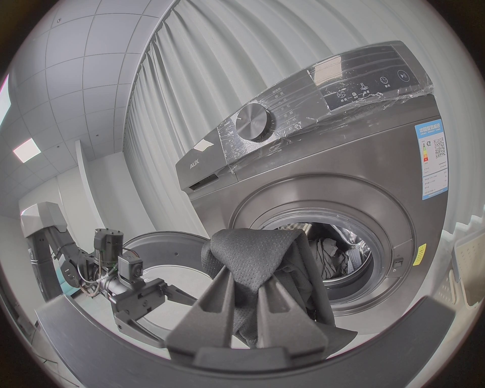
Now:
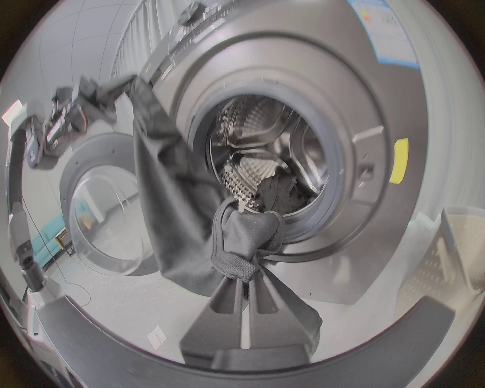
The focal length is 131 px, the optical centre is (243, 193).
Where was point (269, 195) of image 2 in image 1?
[317, 265]
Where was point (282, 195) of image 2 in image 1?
[328, 262]
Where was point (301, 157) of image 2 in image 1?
hidden
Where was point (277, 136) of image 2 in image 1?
hidden
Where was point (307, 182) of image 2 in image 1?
[343, 238]
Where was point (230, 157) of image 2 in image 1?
hidden
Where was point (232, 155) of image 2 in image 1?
hidden
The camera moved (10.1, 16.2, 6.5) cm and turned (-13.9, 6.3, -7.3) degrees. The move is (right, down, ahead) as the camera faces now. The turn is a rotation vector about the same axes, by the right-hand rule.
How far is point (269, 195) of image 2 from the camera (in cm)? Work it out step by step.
Match in image 1: (317, 265)
Lens distortion: too large to triangulate
Estimated depth ~ 37.5 cm
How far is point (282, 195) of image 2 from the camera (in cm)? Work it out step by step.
Match in image 1: (328, 262)
Lens distortion: too large to triangulate
Estimated depth ~ 37.6 cm
